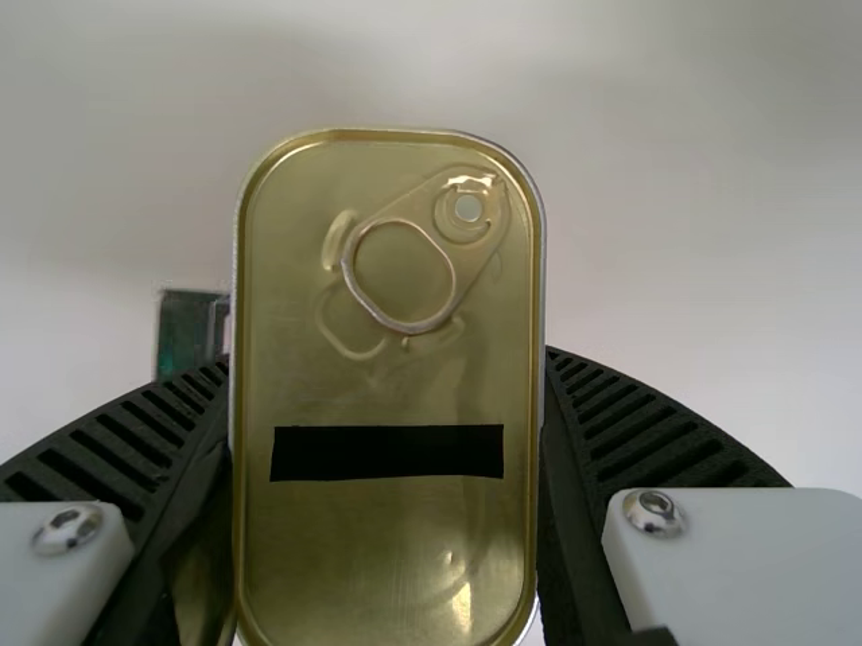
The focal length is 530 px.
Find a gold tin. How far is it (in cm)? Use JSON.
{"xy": [387, 370], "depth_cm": 9.3}
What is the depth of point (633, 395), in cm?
9.7
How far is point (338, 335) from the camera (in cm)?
9.2
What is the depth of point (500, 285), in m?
0.10
